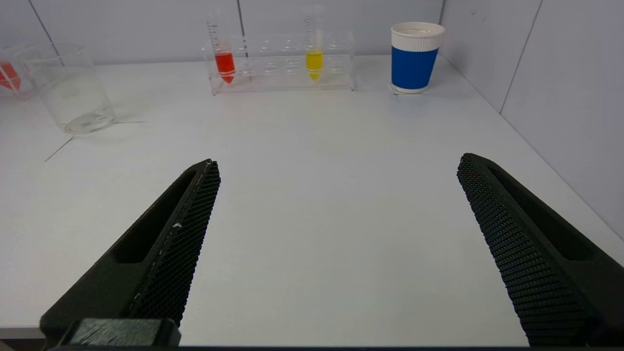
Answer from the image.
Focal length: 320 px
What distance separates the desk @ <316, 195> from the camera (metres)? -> Approx. 0.324 metres
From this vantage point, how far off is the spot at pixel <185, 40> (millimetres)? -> Approx. 650 millimetres
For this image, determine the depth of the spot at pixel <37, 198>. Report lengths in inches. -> Approx. 13.2 inches
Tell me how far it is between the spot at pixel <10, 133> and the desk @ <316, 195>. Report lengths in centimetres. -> Approx. 46.2 centimetres
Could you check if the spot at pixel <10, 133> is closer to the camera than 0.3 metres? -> No
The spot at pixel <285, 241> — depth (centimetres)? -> Approx. 27.8 centimetres
